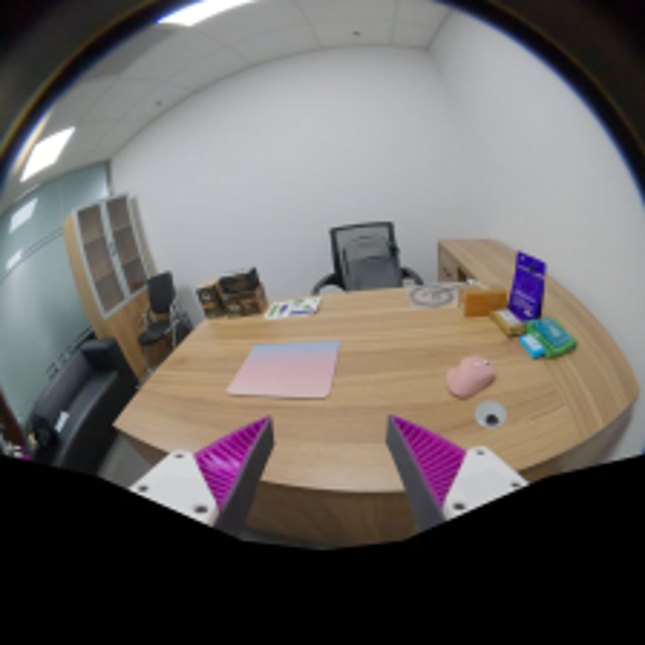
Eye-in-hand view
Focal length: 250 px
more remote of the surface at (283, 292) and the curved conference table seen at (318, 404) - The surface at (283, 292)
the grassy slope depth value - No grassy slope in this image
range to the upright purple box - 53.3 cm
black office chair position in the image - (361, 257)
